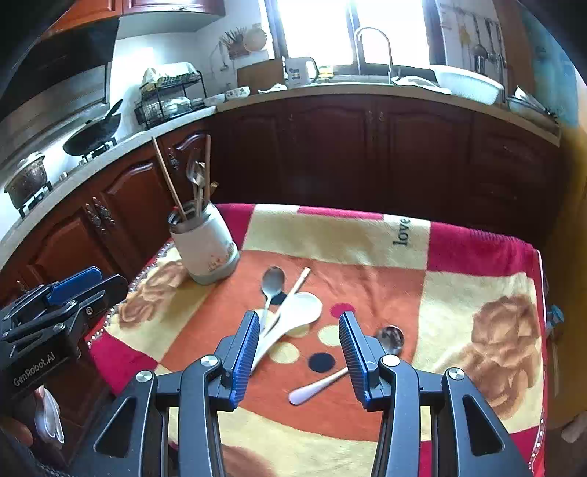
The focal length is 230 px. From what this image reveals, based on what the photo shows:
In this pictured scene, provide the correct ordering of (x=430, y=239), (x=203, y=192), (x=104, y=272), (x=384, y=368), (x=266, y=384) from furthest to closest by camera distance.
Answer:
(x=104, y=272) → (x=203, y=192) → (x=430, y=239) → (x=266, y=384) → (x=384, y=368)

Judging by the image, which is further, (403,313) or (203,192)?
(203,192)

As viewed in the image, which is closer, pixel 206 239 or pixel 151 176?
pixel 206 239

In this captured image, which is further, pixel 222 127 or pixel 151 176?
pixel 222 127

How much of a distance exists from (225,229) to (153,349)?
0.785 ft

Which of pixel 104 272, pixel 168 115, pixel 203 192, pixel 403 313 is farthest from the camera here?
pixel 168 115

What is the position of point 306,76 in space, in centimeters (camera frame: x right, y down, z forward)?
(6.8, -109.7, 101.6)

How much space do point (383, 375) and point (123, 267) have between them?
0.984m

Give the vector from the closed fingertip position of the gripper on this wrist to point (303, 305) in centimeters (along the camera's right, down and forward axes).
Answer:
(1.1, 2.8, 19.6)

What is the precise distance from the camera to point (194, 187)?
0.359m

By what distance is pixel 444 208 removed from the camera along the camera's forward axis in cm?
87.0

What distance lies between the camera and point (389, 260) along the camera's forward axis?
343 mm

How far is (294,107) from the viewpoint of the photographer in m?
0.844

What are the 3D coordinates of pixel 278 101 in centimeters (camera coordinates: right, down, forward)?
(-7.7, -72.8, 84.4)

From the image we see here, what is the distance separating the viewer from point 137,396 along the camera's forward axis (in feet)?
0.168

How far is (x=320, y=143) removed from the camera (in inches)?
36.72

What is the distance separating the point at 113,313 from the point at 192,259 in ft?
0.847

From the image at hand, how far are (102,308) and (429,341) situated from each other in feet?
1.125

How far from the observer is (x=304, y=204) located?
1.220 metres

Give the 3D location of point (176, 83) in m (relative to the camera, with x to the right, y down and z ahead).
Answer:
(-0.758, -1.133, 0.954)

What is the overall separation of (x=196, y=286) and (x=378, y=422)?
0.365 metres

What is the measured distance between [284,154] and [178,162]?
0.517 meters

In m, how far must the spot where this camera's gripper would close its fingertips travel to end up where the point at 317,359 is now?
0.164

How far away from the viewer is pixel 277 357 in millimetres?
275

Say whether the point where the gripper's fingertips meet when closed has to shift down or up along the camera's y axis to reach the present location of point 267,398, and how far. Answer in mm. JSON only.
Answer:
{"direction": "down", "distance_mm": 128}

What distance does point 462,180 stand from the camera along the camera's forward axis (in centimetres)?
73.8

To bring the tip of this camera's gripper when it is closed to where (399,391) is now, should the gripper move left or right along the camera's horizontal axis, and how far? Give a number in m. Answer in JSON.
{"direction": "right", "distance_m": 0.033}
